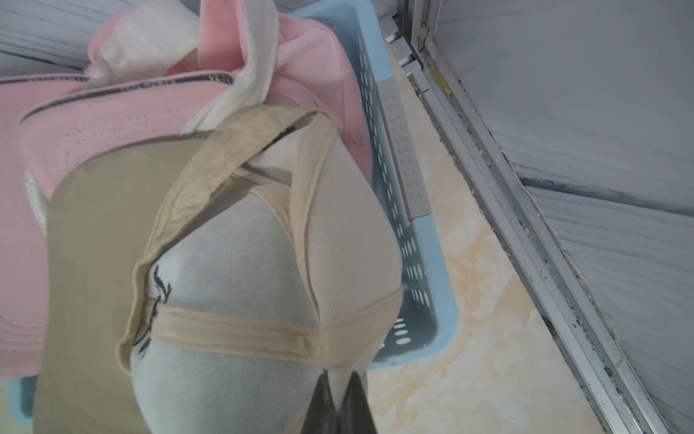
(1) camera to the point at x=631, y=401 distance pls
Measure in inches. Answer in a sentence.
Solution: The distance between the lens and the point at x=631, y=401 is 7.6in.
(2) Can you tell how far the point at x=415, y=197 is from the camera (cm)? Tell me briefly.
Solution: The point at x=415, y=197 is at a depth of 14.1cm.
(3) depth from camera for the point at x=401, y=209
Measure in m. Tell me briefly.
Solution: The point at x=401, y=209 sits 0.158m from the camera.
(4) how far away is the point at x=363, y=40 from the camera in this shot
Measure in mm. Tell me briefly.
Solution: From the lens, the point at x=363, y=40 is about 166mm away.
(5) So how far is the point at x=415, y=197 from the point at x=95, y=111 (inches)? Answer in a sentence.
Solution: In the real scene, the point at x=415, y=197 and the point at x=95, y=111 are separated by 7.1in, point to point.
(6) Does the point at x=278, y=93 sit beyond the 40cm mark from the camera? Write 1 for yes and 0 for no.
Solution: 0
